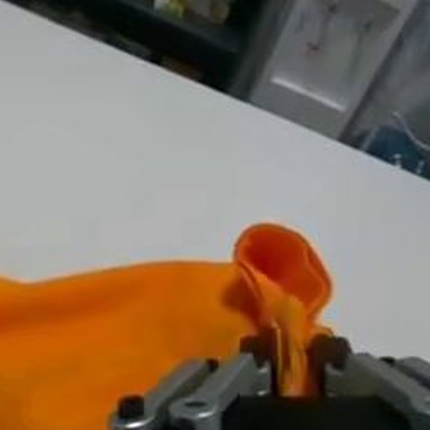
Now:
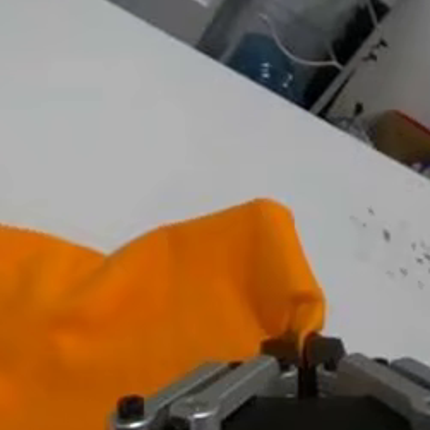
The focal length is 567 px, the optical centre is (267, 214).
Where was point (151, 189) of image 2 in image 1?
[429, 300]
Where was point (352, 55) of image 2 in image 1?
out of view
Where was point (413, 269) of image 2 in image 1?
out of view
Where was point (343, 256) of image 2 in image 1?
out of view
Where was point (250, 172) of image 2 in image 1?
out of view
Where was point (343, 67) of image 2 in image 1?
out of view
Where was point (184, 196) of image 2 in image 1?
out of view
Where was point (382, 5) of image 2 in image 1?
out of view
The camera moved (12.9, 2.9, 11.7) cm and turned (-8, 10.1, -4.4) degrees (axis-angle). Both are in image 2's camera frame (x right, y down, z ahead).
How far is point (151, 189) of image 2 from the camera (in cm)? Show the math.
Same point in image 1: (429, 300)
Lens distortion: small
Without the rotation = (429, 300) rotated by (8, -10.1, 4.4) degrees = (320, 226)
Shift in x = 320 - 151 = 169 px
Pixels from centre = 320 - 267 = 53 px
Depth = (focal length * move right - pixels from centre * move ahead) / shift = (567 * 12.9 - 53 * 11.7) / 169 = (7314.3 - 620.1) / 169 = 6694.2 / 169 = 39.6 cm
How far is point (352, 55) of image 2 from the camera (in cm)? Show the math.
Same point in image 1: out of view, so can't triangulate
Depth by eye ≈ 172.0 cm
